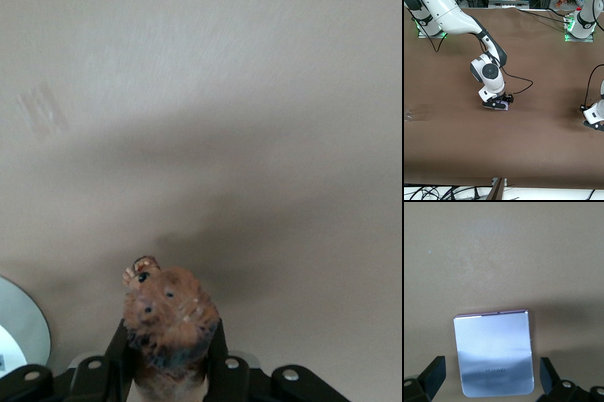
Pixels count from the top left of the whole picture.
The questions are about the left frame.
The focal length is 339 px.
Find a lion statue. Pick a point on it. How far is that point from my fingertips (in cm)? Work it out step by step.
Where the fingertips would meet: at (170, 337), depth ~ 16.4 cm
Lion statue: at (169, 324), depth ~ 13.1 cm
Forward = object depth - fingertip depth = 13.1 - 16.4 = -3.3 cm
Right of the fingertips ~ 0.2 cm
Down from the fingertips ~ -1.8 cm
Straight-line distance = sqrt(forward**2 + right**2 + down**2) = sqrt((-3.3)**2 + 0.2**2 + (-1.8)**2) = 3.8 cm
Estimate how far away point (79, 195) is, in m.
0.23
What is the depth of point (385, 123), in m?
0.21
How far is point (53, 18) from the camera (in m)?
0.19
